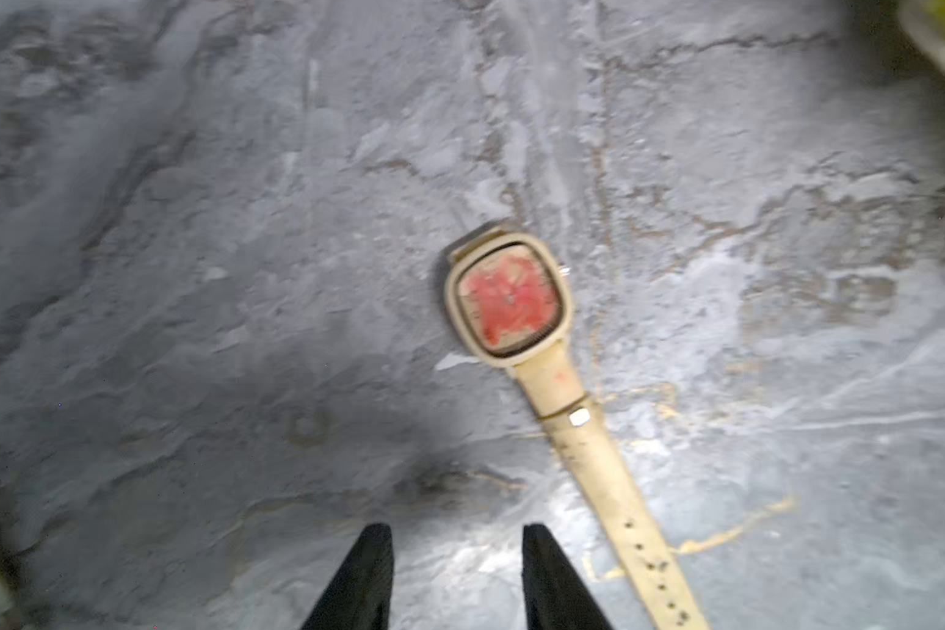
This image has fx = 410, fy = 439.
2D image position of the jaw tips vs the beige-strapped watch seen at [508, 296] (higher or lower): lower
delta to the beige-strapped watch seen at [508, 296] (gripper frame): 1.4 centimetres right / 3.7 centimetres up / 5.3 centimetres forward
